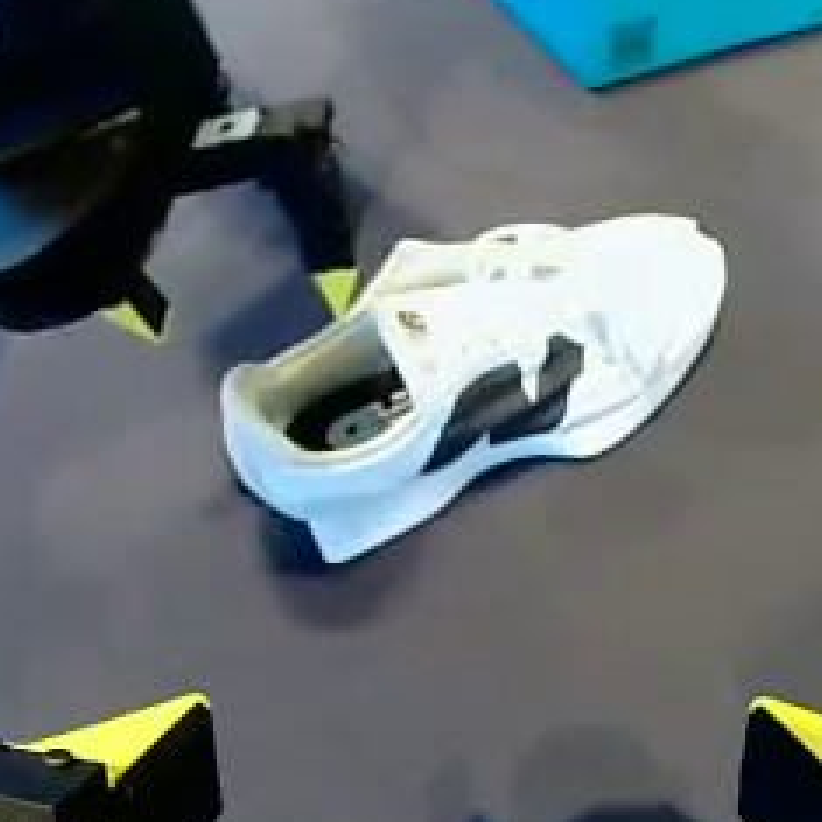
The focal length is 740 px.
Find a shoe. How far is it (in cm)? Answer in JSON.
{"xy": [487, 372], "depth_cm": 33.8}
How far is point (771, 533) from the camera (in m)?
0.375
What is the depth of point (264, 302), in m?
0.485
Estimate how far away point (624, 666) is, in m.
0.357
